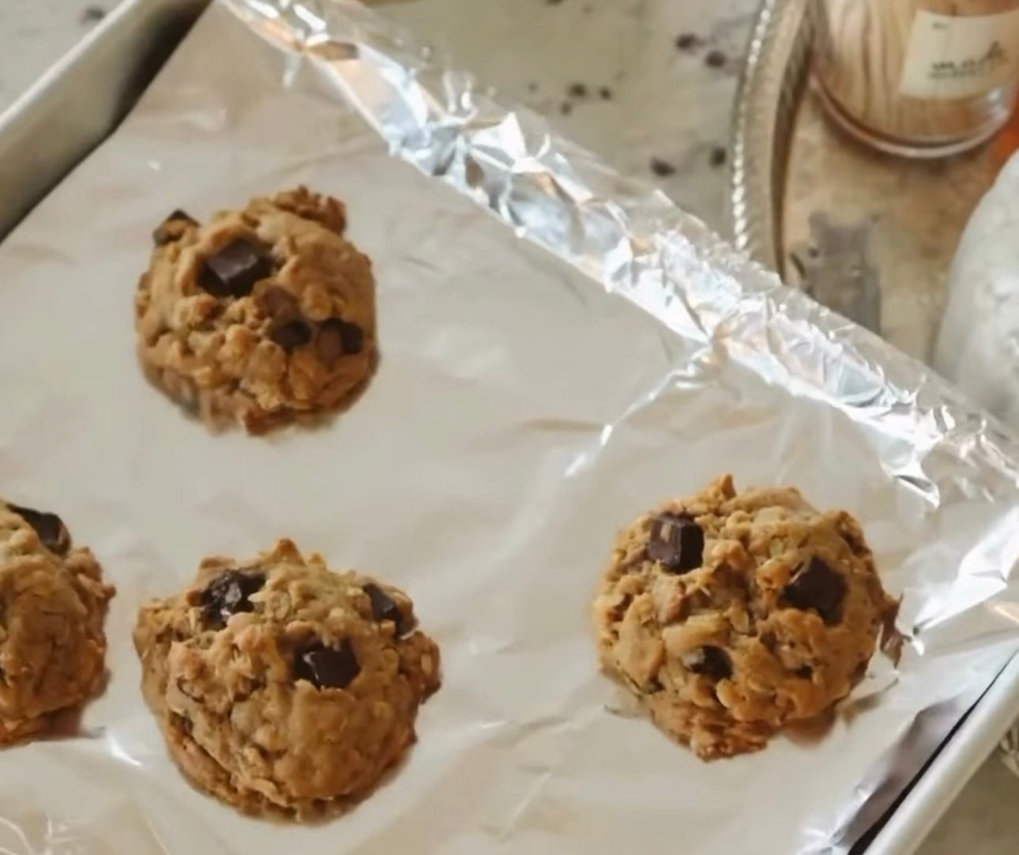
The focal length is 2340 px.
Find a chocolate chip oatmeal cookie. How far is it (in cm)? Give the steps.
Pixel: (285, 681)
Endpoints: (141, 658), (424, 699)
Span in the image = sqrt((424 - 141)^2 + (699 - 658)^2) = 286 px
True span: about 5.8 cm
Distance from the camera = focal length * true span / span in the image = 2340 * 5.8 / 286 = 47.5 cm
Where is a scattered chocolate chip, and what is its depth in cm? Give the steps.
Pixel: (235, 269)
Endpoints: (199, 284), (266, 256)
Span in the image = sqrt((266 - 199)^2 + (284 - 256)^2) = 73 px
True span: about 1.6 cm
Distance from the camera = focal length * true span / span in the image = 2340 * 1.6 / 73 = 51.3 cm
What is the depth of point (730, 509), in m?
0.494
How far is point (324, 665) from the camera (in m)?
0.473
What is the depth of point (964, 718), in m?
0.471
